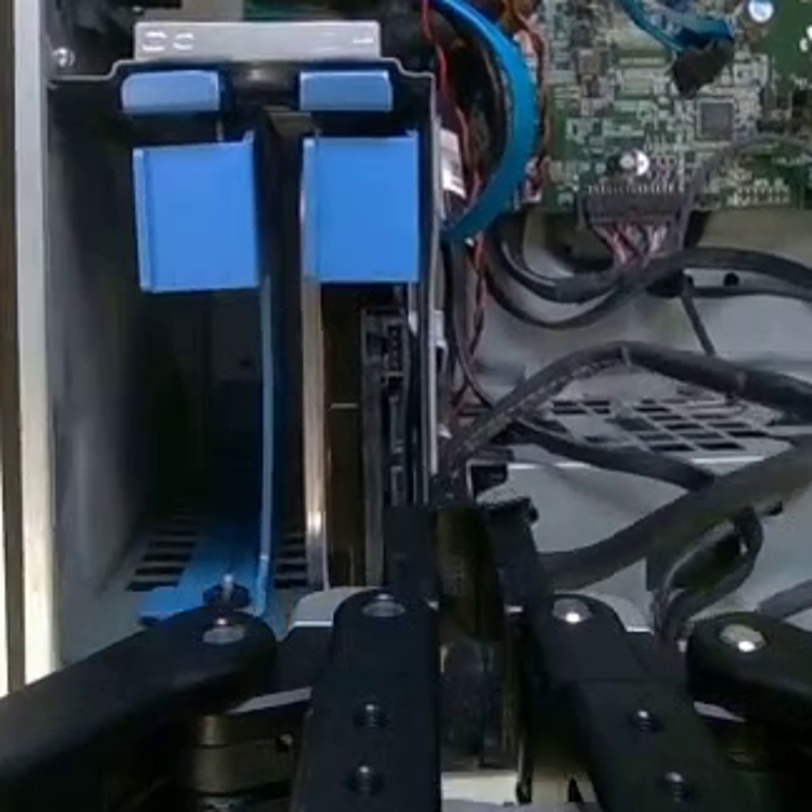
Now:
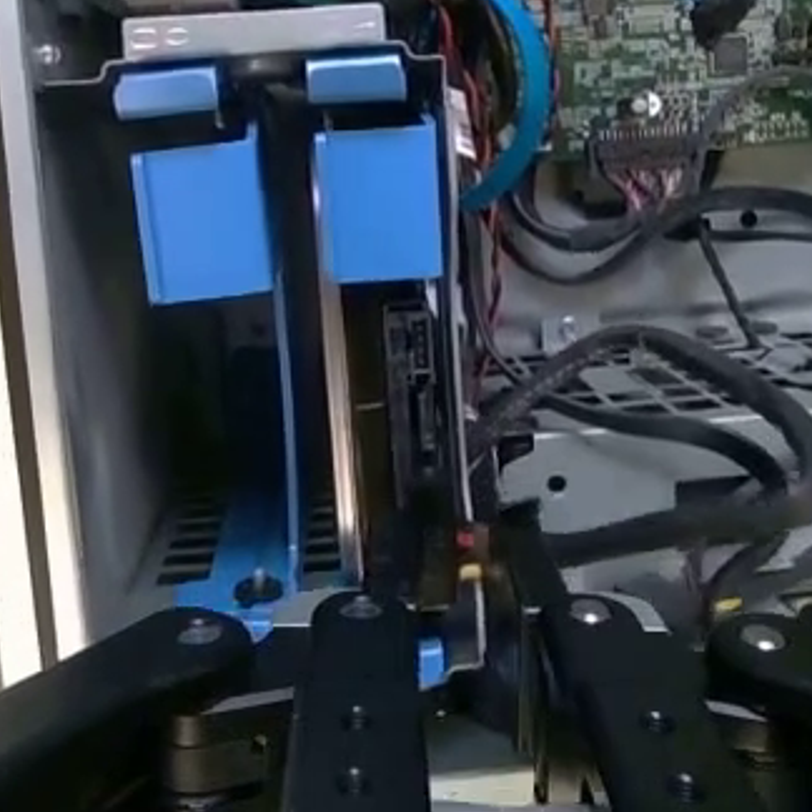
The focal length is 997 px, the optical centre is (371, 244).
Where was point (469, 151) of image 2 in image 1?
[459, 189]
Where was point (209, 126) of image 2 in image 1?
[209, 133]
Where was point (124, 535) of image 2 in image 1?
[98, 534]
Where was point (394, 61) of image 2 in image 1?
[384, 75]
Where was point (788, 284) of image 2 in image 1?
[768, 347]
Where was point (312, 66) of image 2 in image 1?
[306, 76]
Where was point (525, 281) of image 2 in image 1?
[508, 326]
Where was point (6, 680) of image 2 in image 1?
out of view
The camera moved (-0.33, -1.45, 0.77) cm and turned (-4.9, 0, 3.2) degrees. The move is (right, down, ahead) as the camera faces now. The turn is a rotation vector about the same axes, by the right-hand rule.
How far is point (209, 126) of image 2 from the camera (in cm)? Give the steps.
Same point in image 1: (209, 133)
Lens distortion: small
Corrected for the turn = (209, 133) rotated by (4.9, 0, -3.2) degrees = (198, 55)
Parallax in y = 55 - 126 = -71 px
Pixels from centre = 55 - 244 = -189 px
Depth = (focal length · move down - pixels from centre · move ahead) / parallax = (997 · (-1.45) - (-189) · 0.77) / (-71) = (-1445.65 - (-145.53)) / (-71) = -1300.12 / (-71) = 18.3 cm
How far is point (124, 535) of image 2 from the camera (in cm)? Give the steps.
Same point in image 1: (98, 534)
Lens distortion: small
Corrected for the turn = (98, 534) rotated by (4.9, 0, -3.2) degrees = (118, 458)
Parallax in y = 458 - 535 = -77 px
Pixels from centre = 458 - 244 = 214 px
Depth = (focal length · move down - pixels from centre · move ahead) / parallax = (997 · (-1.45) - 214 · 0.77) / (-77) = (-1445.65 - 164.78) / (-77) = -1610.43 / (-77) = 20.9 cm
